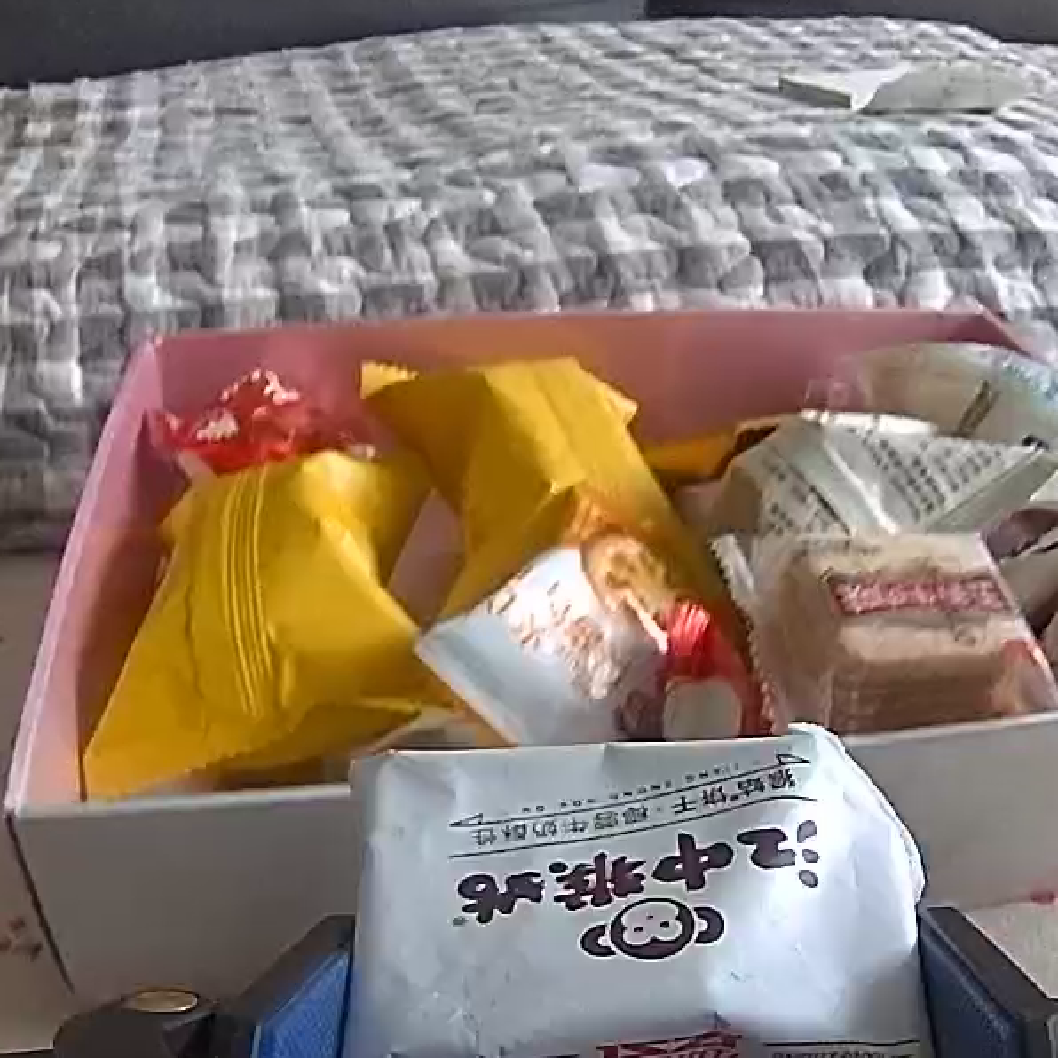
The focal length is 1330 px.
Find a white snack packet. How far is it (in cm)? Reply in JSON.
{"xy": [581, 927], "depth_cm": 13.3}
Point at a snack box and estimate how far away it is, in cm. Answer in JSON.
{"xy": [148, 886], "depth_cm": 20.3}
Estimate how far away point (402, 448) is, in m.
0.336
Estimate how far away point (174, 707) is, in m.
0.235
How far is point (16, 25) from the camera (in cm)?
70.9
